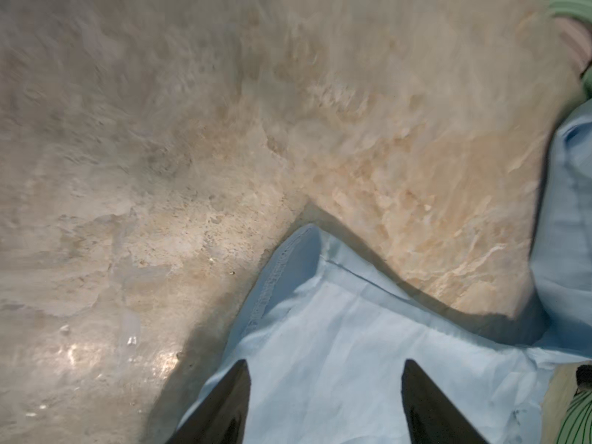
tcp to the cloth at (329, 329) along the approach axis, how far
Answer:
2.5 in along the approach axis.
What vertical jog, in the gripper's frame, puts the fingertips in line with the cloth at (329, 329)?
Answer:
Move the gripper 1.9 in down.
